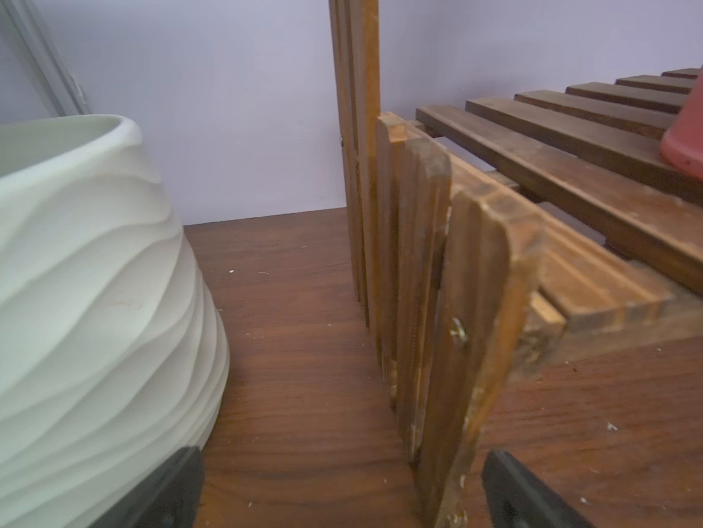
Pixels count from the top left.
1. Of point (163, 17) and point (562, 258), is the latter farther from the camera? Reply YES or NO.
NO
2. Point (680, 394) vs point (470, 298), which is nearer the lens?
Point (470, 298), I think.
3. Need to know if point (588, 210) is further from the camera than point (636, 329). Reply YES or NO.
YES
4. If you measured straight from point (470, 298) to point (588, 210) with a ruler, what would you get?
Looks like 58 millimetres.
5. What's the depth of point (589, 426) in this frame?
About 197 millimetres.
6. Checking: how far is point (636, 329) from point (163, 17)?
approx 514 millimetres
